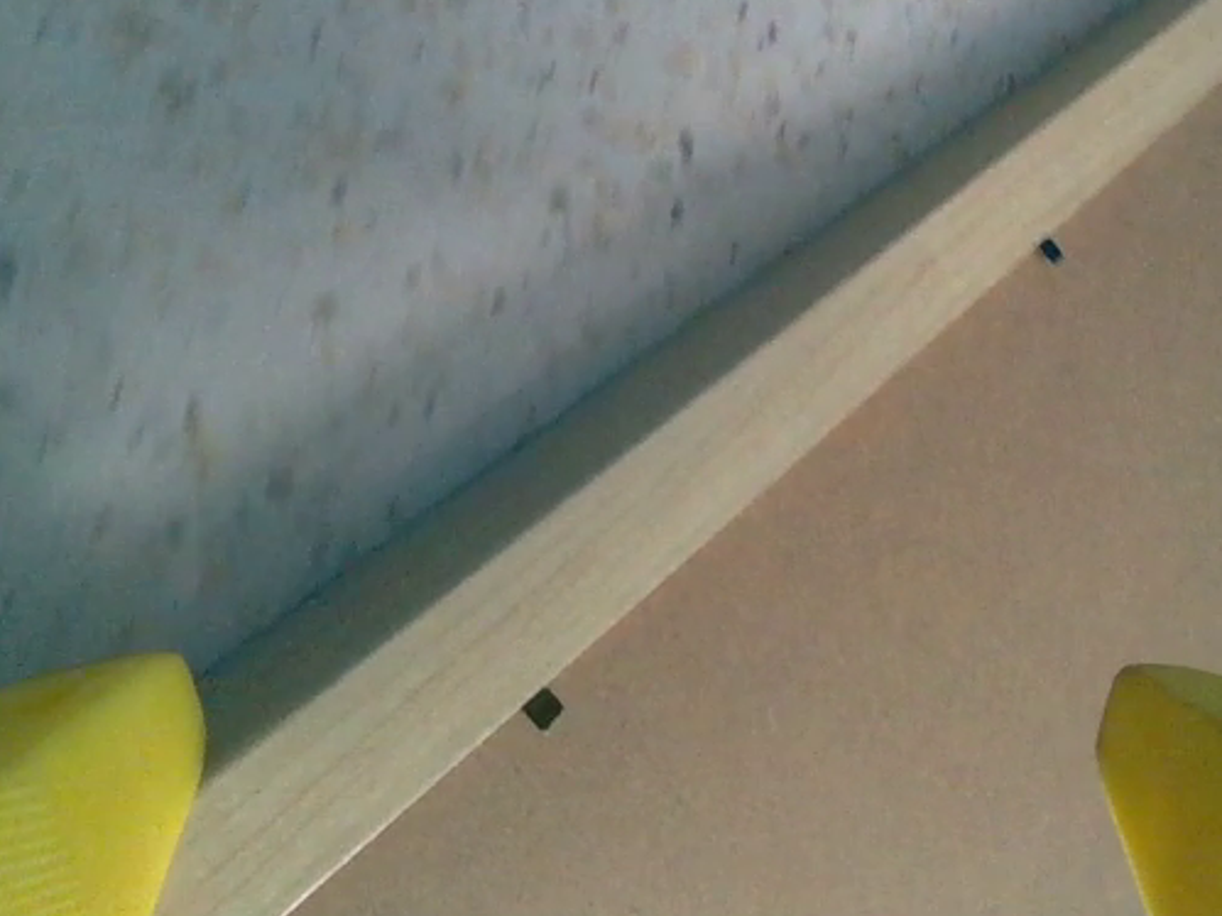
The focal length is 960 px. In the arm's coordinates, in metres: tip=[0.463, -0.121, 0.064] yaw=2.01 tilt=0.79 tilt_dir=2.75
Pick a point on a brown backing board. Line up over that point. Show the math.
Brown backing board: pixel (1154, 456)
Spot straight below the gripper: (510, 649)
Offset right in the image ≈ 0.194 m
Offset up in the image ≈ 0.015 m
Image right, in the arm's axes = (cos(yaw), sin(yaw)) = (cos(2.01), sin(2.01)) = (-0.425, 0.905)
Image up, in the arm's axes = (-sin(yaw), cos(yaw)) = (-0.905, -0.425)
Move = offset right × image right + offset up × image up = 0.194 × (-0.425, 0.905) + 0.015 × (-0.905, -0.425) = (-0.096, 0.169) m
New position = tip + move = (0.463, -0.121) + (-0.096, 0.169) = (0.367, 0.048) m
Distance to move = √((-0.096)² + 0.169²) = 0.194 m
Lined up to begin with (within 0.02 m)? 0.194 ≥ 0.02, so no
